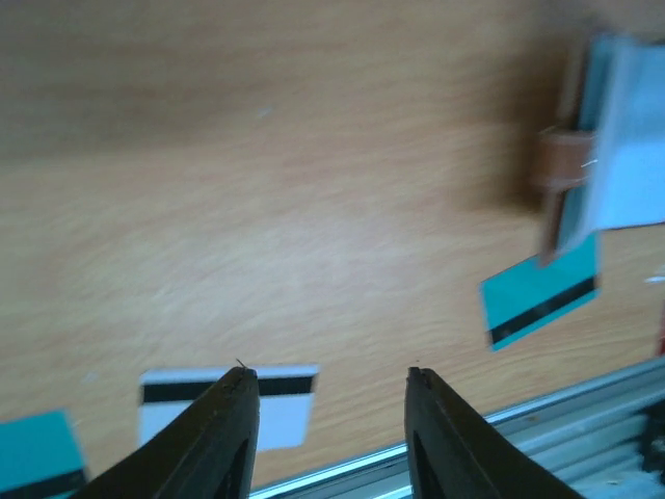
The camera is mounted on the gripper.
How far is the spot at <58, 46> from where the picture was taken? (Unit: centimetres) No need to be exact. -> around 14cm
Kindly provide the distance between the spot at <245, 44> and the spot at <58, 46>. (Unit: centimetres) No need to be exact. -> around 6cm
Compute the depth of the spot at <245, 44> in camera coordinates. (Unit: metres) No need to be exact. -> around 0.15m
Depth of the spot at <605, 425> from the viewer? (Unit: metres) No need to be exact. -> around 0.32m
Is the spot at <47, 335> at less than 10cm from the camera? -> no
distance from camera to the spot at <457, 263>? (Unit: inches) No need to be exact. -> around 9in
